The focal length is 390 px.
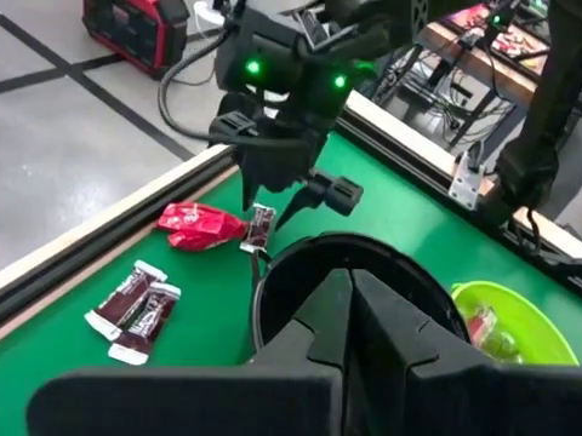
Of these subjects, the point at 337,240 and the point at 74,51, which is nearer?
the point at 337,240

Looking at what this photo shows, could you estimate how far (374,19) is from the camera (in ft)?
1.05

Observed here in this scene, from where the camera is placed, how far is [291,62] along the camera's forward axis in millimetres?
342

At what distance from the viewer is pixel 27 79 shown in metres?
1.79

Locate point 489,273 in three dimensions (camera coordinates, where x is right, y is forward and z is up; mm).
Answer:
(303, 579, -85)

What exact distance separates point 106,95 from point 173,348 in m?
1.84

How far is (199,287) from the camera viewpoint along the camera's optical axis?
41.1 cm

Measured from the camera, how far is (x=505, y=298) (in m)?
0.40

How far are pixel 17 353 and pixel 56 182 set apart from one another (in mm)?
1352

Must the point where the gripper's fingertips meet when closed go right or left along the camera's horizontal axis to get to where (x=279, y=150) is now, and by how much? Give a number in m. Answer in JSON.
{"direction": "left", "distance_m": 0.028}

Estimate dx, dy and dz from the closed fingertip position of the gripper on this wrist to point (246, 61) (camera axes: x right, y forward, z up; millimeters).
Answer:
(-54, 223, 151)

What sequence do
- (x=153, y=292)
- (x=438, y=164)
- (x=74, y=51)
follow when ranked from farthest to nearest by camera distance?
(x=74, y=51) → (x=438, y=164) → (x=153, y=292)

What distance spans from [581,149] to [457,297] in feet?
5.62

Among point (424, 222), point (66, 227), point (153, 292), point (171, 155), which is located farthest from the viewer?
point (171, 155)

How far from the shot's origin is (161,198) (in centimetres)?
45.9

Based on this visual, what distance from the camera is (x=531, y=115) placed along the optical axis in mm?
514

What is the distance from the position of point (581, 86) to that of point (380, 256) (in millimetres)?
344

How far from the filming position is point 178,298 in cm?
38.5

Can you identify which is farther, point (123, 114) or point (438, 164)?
point (123, 114)

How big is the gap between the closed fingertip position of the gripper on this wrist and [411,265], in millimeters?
249

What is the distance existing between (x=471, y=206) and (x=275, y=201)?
0.34m

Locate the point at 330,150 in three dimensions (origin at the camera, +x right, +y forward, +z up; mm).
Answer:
(67, 653, 112)

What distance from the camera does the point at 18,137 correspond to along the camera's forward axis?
1.57 m

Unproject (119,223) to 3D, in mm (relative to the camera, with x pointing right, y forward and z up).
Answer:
(-175, 415, -6)

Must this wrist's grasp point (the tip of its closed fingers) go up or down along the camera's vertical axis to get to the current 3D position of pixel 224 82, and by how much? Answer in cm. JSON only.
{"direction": "up", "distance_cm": 13.8}

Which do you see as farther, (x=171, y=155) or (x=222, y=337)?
(x=171, y=155)

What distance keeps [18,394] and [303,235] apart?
1.044 ft
